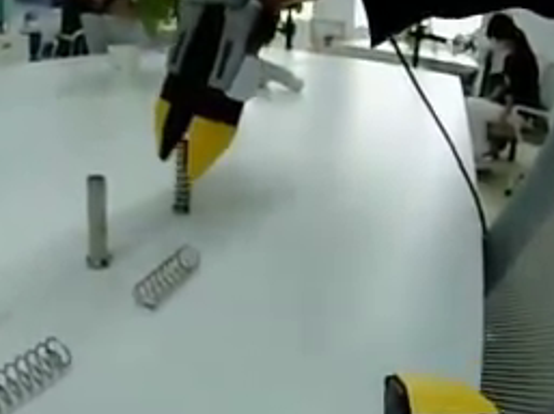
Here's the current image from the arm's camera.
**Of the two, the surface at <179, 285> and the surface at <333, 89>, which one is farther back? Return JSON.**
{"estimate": "surface at <333, 89>"}

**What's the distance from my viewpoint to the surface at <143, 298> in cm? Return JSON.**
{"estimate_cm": 24.5}

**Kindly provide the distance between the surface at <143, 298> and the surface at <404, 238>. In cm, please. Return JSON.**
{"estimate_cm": 21.5}

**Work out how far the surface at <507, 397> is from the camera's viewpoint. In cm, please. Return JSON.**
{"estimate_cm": 20.6}

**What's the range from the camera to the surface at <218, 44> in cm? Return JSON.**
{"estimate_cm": 31.5}

